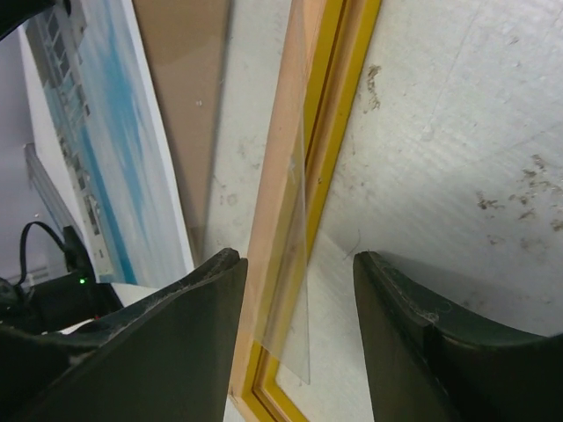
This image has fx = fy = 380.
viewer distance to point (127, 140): 29.5 centimeters
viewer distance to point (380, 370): 9.9 centimeters
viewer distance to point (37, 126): 55.1 centimeters
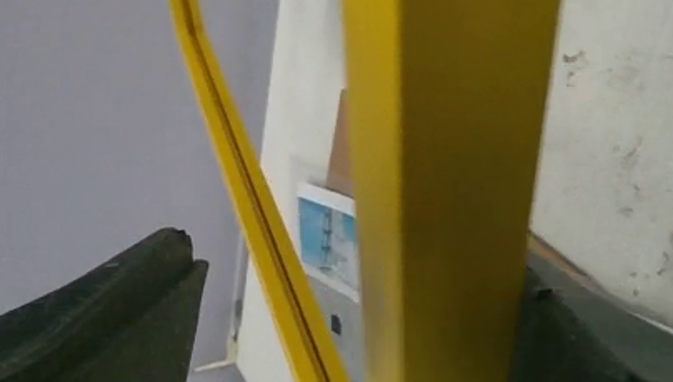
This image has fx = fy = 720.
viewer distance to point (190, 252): 14.6 centimeters
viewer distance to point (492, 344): 12.1 centimeters
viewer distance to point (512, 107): 9.1 centimeters
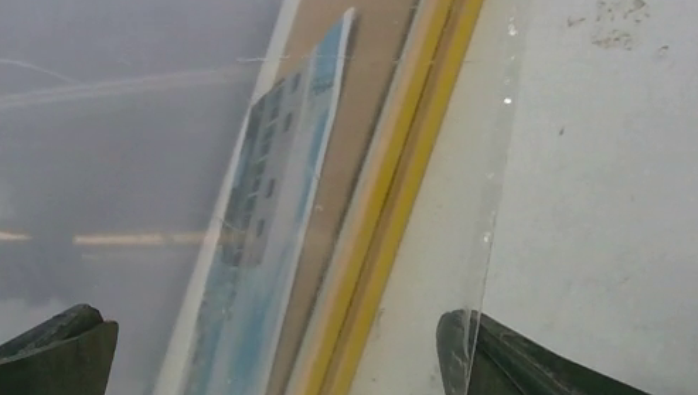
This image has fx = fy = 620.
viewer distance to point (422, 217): 28.6 centimeters
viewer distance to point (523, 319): 20.4 centimeters
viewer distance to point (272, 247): 47.6 centimeters
